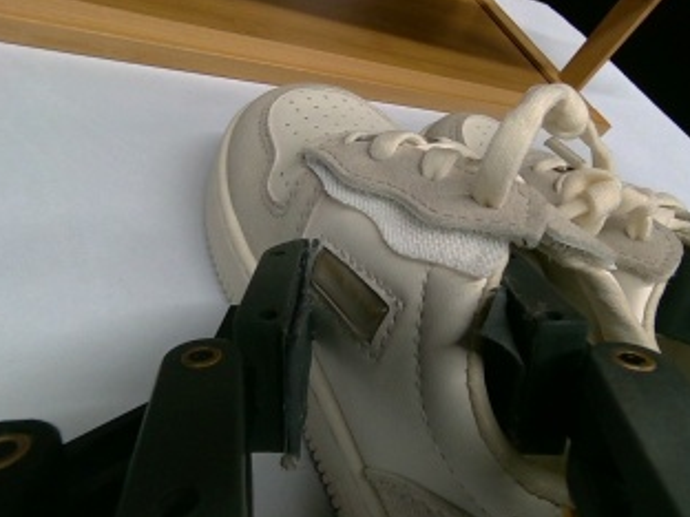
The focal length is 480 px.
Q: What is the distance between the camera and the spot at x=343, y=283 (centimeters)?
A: 9.5 centimeters.
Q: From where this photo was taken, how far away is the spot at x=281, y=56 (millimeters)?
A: 211 millimeters.
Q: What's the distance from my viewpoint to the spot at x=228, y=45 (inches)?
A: 7.9 inches.
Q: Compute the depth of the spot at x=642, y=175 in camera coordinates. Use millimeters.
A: 323 millimeters.
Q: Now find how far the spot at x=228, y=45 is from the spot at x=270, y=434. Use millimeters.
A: 174 millimeters.
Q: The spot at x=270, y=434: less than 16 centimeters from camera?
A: Yes.
